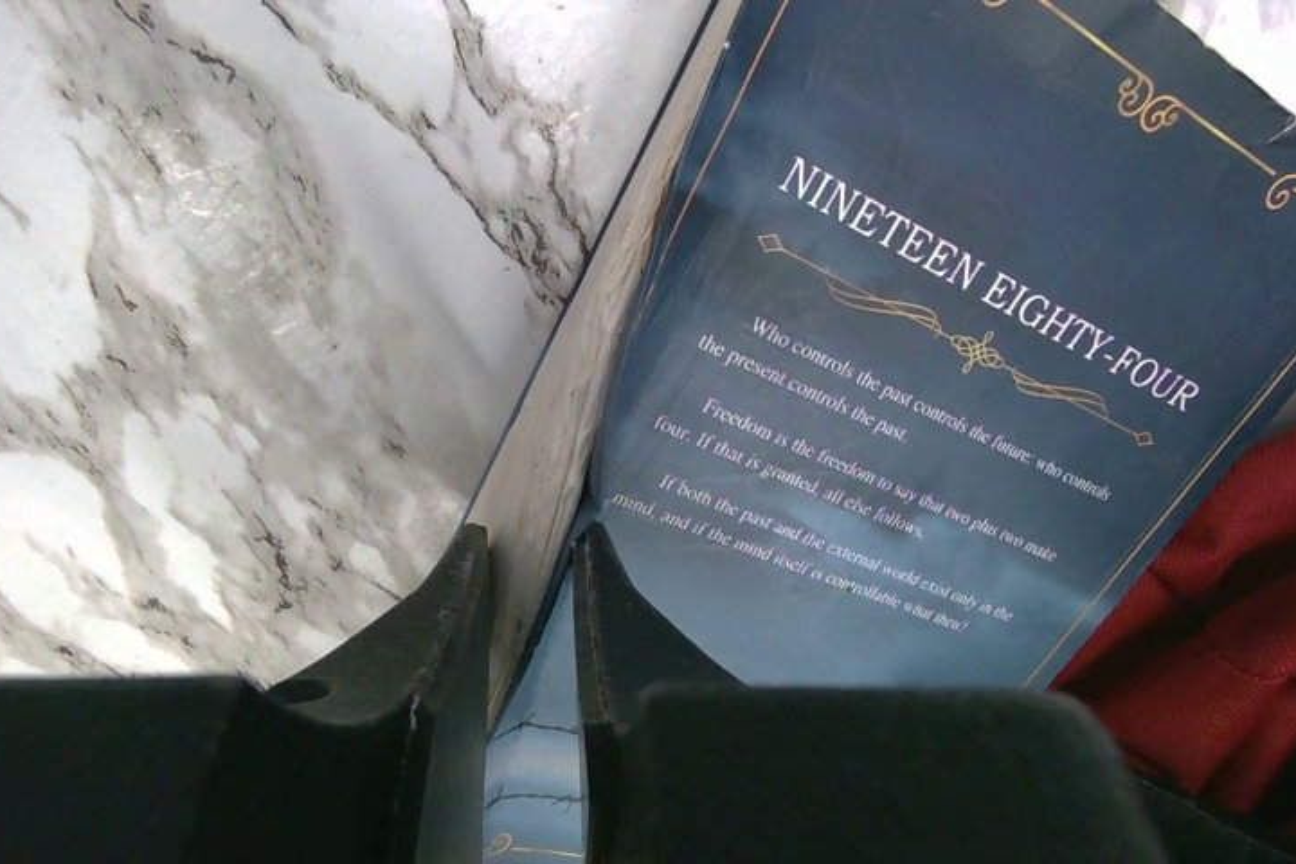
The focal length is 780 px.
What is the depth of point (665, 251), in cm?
13.0
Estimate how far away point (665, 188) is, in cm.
12.7
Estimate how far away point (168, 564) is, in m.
0.16
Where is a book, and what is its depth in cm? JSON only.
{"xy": [940, 333], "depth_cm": 14.3}
